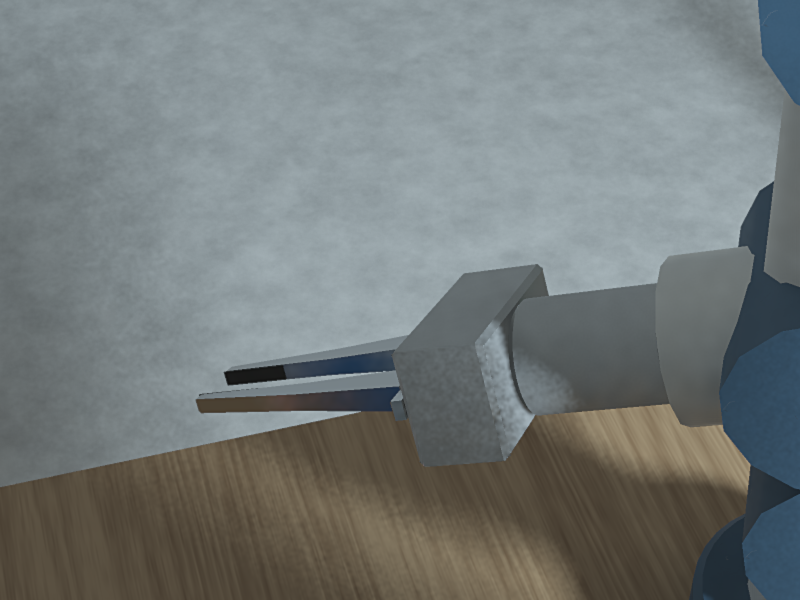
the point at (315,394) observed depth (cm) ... 74
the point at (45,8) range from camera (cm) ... 284
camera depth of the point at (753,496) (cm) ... 71
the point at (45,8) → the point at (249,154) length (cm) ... 56
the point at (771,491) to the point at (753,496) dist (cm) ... 2
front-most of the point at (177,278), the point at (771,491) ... point at (771,491)
